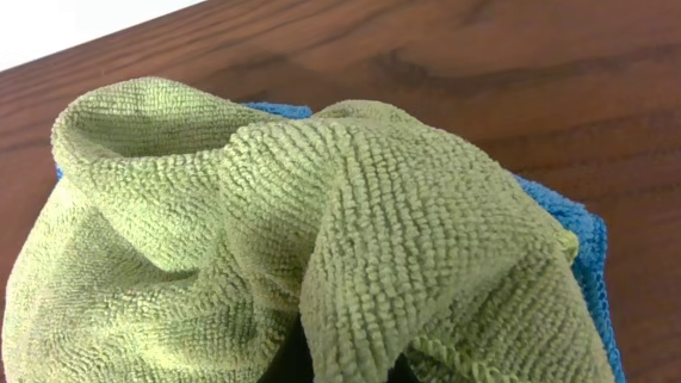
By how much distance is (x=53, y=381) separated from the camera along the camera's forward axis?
0.104 metres

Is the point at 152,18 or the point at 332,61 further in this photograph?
the point at 152,18

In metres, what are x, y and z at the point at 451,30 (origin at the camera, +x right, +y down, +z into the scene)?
(0.047, -0.068, 0.161)

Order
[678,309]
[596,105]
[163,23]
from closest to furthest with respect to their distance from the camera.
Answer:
1. [678,309]
2. [596,105]
3. [163,23]

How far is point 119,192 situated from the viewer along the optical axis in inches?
3.83

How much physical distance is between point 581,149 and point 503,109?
3.1cm

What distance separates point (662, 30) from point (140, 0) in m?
0.236

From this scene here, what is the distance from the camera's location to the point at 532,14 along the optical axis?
0.156 m

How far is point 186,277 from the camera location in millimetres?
107

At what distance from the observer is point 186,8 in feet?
0.628

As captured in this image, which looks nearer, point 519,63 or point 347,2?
point 519,63

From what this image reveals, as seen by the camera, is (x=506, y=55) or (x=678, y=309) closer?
(x=678, y=309)

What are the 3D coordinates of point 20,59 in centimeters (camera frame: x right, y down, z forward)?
(-17.2, -7.1, 20.4)

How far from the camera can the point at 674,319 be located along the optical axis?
0.394 feet

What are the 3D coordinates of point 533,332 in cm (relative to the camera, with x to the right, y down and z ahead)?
(4.1, 3.0, 8.1)

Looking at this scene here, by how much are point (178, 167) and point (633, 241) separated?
143mm

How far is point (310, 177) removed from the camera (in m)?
0.085

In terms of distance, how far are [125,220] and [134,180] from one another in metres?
0.012

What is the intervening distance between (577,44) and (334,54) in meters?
0.097

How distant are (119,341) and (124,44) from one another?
0.153 meters

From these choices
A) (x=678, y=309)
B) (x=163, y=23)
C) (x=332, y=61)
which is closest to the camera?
(x=678, y=309)

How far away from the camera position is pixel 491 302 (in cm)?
8.3

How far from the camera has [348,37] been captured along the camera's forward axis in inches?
6.64
